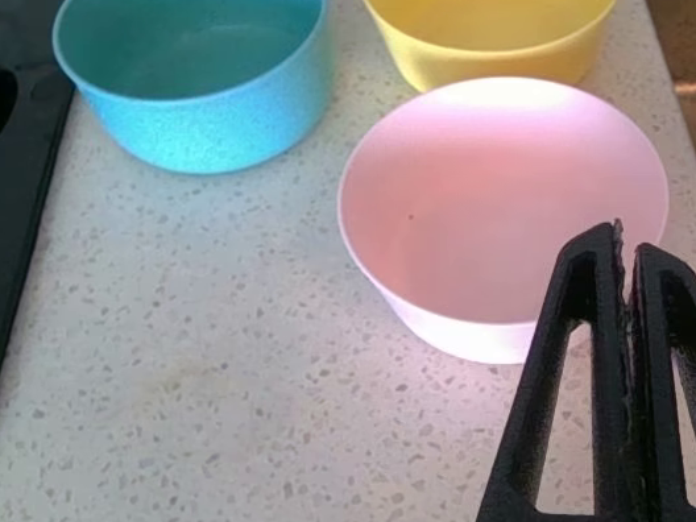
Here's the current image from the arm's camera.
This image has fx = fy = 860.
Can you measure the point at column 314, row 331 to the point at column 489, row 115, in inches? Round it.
A string stretched from the point at column 314, row 331 to the point at column 489, row 115 would measure 5 inches.
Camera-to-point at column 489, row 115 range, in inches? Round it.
The depth of the point at column 489, row 115 is 14 inches.
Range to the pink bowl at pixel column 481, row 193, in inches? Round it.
As far as I can tell, the pink bowl at pixel column 481, row 193 is 14 inches from the camera.
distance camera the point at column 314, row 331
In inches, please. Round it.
The z-distance from the camera to the point at column 314, row 331 is 14 inches.
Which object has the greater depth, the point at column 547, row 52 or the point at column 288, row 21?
Checking the point at column 547, row 52 against the point at column 288, row 21, the farther from the camera turns out to be the point at column 288, row 21.
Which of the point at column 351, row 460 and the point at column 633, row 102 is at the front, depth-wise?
Between the point at column 351, row 460 and the point at column 633, row 102, the one more in the foreground is the point at column 351, row 460.
